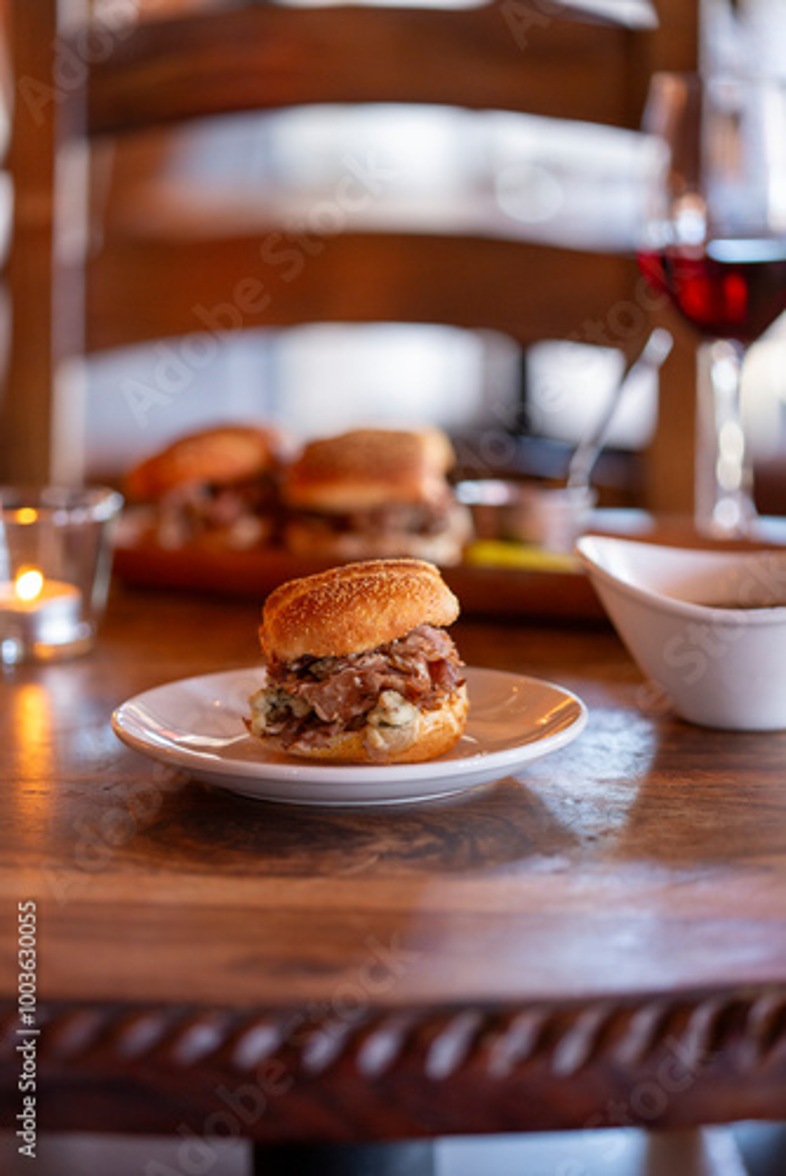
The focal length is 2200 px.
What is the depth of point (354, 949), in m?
0.639
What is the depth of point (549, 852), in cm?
71.1
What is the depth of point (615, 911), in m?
0.664
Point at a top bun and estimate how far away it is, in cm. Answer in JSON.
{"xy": [354, 607], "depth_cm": 78.7}
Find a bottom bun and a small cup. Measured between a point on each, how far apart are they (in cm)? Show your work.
Bottom bun: pixel (391, 739), depth ≈ 76.7 cm
Small cup: pixel (528, 511), depth ≈ 115.5 cm
Offset in the image plane ≈ 11.7 cm
Depth offset = 115.5 - 76.7 = 38.8 cm
Straight-line distance = sqrt(offset in the image plane^2 + depth offset^2) = sqrt(11.7^2 + 38.8^2) = 40.5 cm
